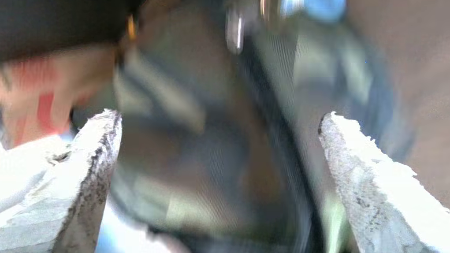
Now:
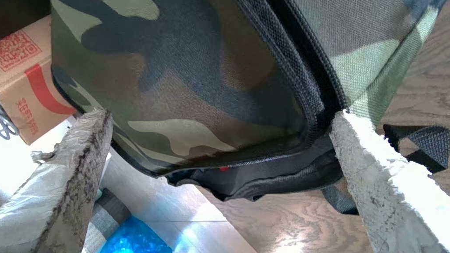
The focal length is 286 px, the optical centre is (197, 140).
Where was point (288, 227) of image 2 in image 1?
out of view
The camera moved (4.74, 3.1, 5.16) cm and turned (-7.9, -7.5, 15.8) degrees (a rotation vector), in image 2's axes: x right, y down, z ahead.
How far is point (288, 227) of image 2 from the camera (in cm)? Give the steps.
Match in image 1: out of view, so can't triangulate
Depth ≈ 57.1 cm
